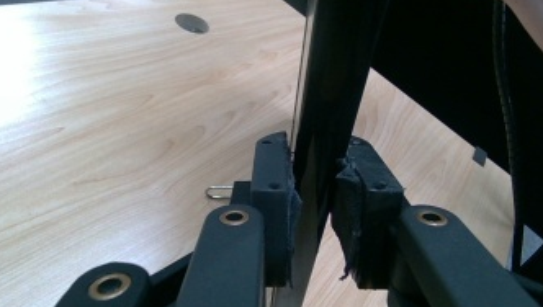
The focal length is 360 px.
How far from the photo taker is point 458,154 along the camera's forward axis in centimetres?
54.8

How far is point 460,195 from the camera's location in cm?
47.6

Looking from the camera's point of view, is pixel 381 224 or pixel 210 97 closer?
pixel 381 224

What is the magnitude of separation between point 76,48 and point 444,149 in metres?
0.513

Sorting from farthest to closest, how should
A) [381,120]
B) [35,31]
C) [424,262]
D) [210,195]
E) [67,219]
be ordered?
1. [381,120]
2. [35,31]
3. [210,195]
4. [67,219]
5. [424,262]

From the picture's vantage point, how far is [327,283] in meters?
0.309

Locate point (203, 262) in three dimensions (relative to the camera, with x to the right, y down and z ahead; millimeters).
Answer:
(-12, 19, 61)

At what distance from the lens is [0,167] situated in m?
0.271

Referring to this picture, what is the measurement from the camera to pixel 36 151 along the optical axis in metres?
0.290

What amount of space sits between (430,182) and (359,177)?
43.1cm

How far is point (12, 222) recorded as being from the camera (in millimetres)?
248

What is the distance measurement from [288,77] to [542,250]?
408 millimetres

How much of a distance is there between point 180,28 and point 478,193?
475mm

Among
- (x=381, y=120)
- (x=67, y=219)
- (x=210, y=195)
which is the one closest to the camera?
(x=67, y=219)

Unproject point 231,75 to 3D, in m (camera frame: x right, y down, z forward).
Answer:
(-0.052, -0.100, 0.461)

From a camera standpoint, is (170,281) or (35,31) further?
(35,31)

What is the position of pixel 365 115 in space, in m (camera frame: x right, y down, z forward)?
(0.138, -0.056, 0.520)

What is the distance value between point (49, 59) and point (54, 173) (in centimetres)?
14.8

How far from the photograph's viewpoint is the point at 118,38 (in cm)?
42.7

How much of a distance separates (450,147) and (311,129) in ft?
1.770

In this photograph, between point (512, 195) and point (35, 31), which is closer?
point (35, 31)

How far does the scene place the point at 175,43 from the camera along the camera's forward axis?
462 mm

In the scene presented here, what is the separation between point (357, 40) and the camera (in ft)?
0.226
